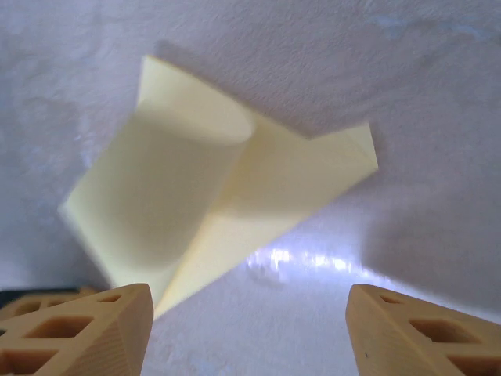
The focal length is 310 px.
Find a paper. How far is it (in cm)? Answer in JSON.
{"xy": [226, 188], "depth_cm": 11.4}
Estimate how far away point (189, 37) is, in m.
0.103
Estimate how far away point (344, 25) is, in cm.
8.2
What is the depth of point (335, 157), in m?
0.095
